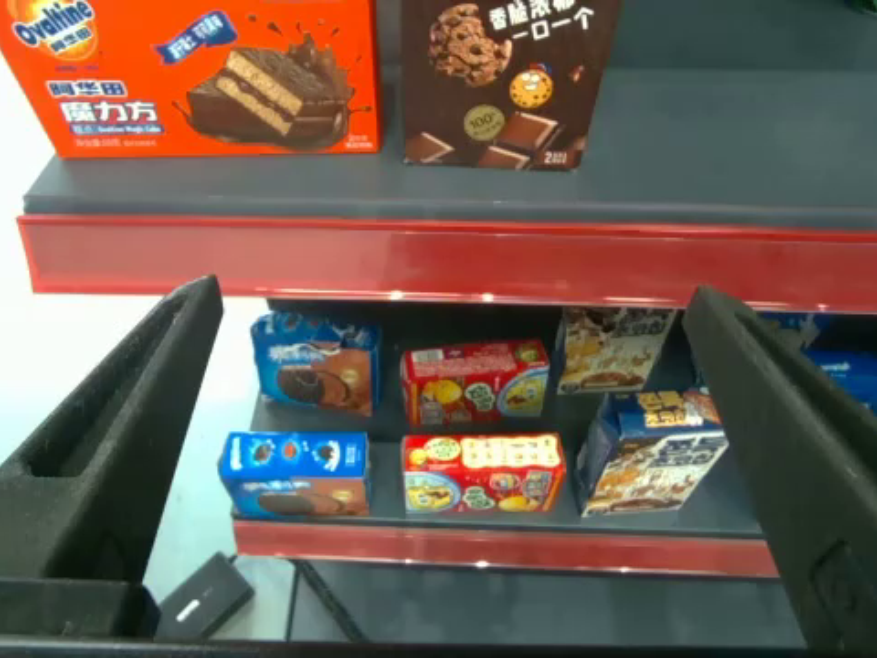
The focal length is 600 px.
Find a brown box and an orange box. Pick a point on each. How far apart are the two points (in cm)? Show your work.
Brown box: pixel (507, 83), depth ≈ 18.0 cm
Orange box: pixel (187, 74), depth ≈ 18.8 cm
Offset across the image ≈ 9.9 cm
Depth offset = 18.8 − 18.0 = 0.8 cm
Total distance = √(offset across the image² + depth offset²) = √(9.9² + 0.8²) = 9.9 cm
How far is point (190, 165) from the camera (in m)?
0.207
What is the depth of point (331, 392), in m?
0.469
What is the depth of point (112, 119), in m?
0.201
